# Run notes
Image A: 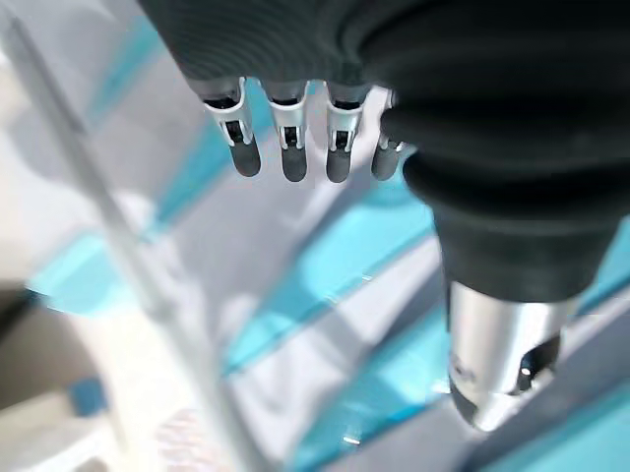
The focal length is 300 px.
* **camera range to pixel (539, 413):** 115 millimetres
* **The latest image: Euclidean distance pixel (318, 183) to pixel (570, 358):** 126 millimetres
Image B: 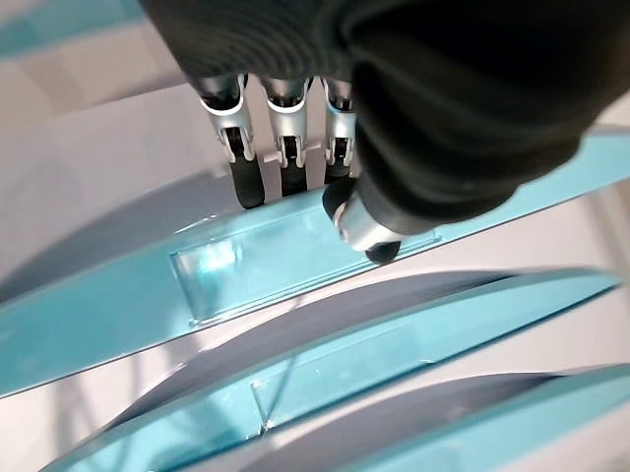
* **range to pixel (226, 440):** 135 millimetres
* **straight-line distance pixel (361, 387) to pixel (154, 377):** 104 millimetres
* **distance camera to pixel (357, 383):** 144 millimetres
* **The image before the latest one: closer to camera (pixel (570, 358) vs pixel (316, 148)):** Pixel (570, 358)
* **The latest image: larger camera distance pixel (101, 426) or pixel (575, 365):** Pixel (575, 365)
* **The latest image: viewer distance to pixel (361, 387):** 144 millimetres
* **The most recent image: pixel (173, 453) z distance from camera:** 135 millimetres
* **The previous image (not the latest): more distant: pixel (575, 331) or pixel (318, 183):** Pixel (318, 183)
